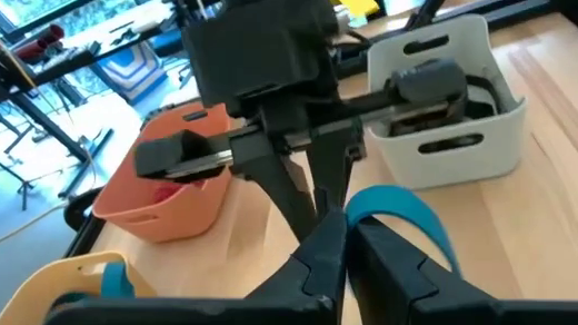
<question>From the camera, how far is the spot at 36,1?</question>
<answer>3469 mm</answer>
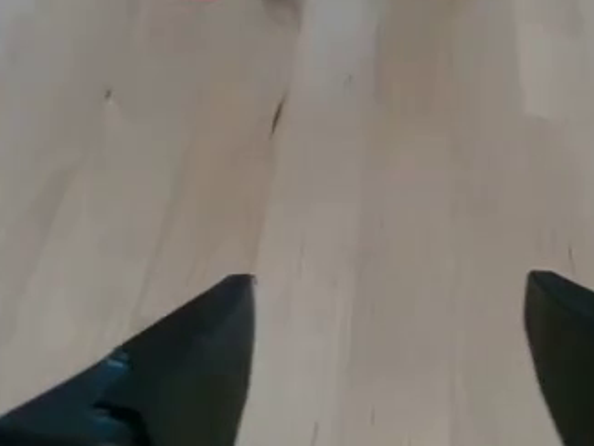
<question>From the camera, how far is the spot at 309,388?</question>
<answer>255 mm</answer>
